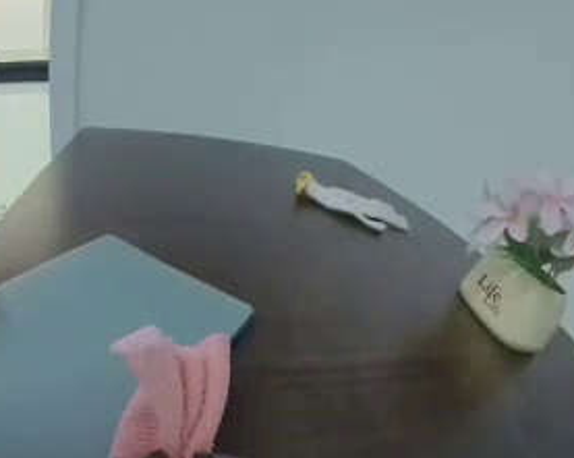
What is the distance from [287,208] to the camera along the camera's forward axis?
0.501 m

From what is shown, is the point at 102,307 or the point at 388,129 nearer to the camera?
the point at 102,307

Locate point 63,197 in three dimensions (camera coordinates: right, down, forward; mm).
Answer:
(-270, -52, 330)

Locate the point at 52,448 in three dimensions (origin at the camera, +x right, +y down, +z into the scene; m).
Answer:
(-0.098, 0.095, 0.090)

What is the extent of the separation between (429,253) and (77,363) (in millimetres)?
531

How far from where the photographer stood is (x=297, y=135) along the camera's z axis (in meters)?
1.555

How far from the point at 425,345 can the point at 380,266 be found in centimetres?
13.8

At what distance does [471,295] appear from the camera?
400 mm

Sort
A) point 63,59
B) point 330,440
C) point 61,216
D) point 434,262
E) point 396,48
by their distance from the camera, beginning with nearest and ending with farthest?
point 330,440 < point 61,216 < point 434,262 < point 63,59 < point 396,48

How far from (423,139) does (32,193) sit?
1723 mm

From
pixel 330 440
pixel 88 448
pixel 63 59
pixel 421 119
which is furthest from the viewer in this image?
pixel 421 119

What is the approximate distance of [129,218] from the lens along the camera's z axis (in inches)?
12.88

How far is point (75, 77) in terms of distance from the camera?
3.852 ft

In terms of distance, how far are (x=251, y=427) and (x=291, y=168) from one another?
0.664 m

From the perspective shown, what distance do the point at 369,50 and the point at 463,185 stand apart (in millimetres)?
924

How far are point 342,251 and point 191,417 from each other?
338 mm

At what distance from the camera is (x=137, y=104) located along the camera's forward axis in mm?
1332

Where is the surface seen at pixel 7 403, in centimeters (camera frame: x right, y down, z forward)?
(-13.2, 8.1, 9.6)

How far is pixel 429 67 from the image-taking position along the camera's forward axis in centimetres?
156.7

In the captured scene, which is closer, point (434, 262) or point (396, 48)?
point (434, 262)

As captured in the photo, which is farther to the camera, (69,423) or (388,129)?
(388,129)

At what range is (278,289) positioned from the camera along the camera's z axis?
29.0 cm

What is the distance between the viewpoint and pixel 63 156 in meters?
0.482
